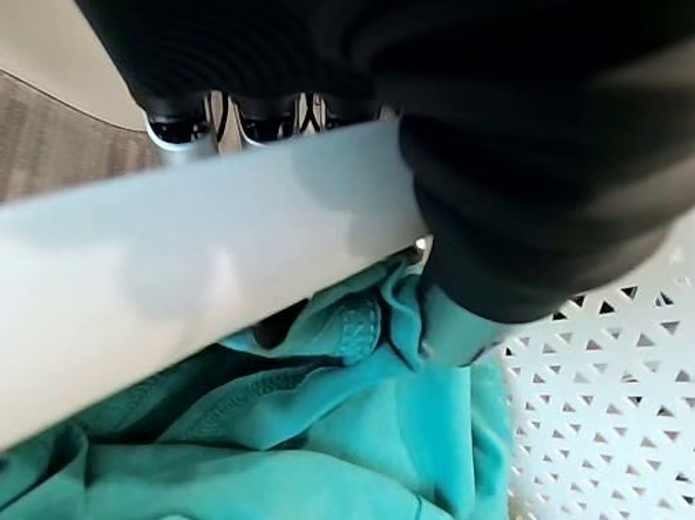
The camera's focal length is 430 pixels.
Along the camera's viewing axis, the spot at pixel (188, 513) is 103 mm out.
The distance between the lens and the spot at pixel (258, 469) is 110 mm.
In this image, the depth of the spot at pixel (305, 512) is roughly 109 mm.
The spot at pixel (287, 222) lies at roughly 77 mm from the camera.
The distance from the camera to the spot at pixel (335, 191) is 83 mm.
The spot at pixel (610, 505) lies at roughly 195 mm from the camera.
